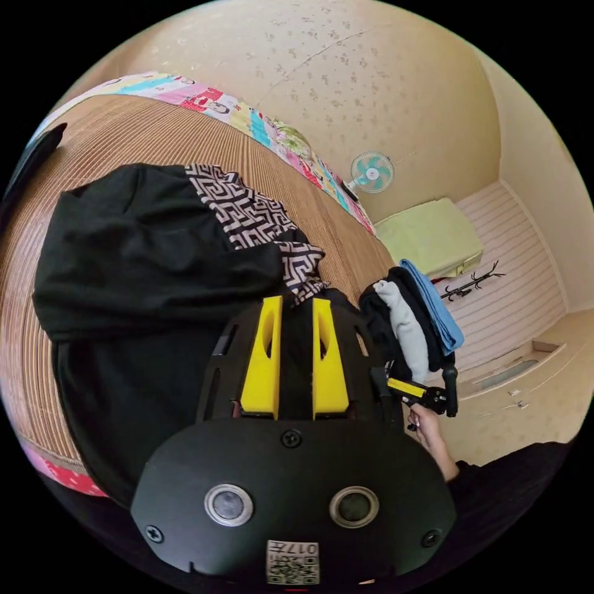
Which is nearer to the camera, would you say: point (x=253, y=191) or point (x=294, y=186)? Point (x=253, y=191).
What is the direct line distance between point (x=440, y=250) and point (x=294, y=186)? 2252 millimetres.
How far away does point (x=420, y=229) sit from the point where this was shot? 1953 millimetres.
